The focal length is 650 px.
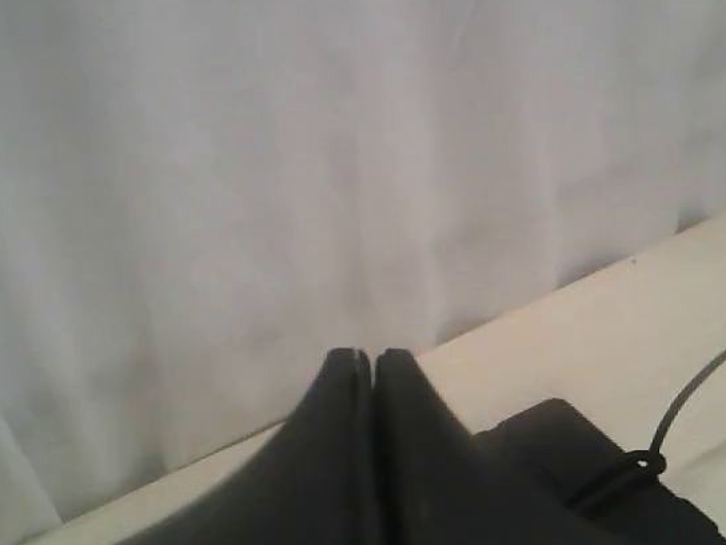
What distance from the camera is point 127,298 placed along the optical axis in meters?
0.538

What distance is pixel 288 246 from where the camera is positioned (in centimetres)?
59.3

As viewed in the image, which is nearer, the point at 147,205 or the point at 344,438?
the point at 344,438

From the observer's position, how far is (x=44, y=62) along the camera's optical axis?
1.488 feet

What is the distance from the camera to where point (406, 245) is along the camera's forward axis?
66.0cm

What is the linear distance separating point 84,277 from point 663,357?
0.542 meters

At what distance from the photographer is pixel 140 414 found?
1.914 ft

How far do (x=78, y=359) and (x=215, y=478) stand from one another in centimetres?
16.8

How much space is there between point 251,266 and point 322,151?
4.67 inches

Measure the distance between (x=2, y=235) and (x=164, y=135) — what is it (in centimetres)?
13.4

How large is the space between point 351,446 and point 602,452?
0.449 metres

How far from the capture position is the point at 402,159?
24.36 inches

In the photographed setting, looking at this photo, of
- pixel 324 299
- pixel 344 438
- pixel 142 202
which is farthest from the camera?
pixel 324 299

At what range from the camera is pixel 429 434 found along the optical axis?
8.5 cm

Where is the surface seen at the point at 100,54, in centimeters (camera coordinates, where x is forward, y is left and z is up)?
(46.7, 18.5, 15.4)

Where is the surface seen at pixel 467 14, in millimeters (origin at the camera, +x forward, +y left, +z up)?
(596, -96, 237)

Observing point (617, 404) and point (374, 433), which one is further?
point (617, 404)

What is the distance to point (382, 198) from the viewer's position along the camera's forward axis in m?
0.624

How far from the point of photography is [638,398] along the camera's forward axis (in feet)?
2.009

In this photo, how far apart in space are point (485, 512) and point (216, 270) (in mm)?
520

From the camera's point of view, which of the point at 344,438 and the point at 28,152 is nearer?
the point at 344,438

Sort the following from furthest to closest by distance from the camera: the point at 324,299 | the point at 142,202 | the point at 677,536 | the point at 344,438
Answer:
the point at 324,299
the point at 142,202
the point at 677,536
the point at 344,438

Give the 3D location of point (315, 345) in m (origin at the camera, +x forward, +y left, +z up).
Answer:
(0.649, 0.046, -0.071)
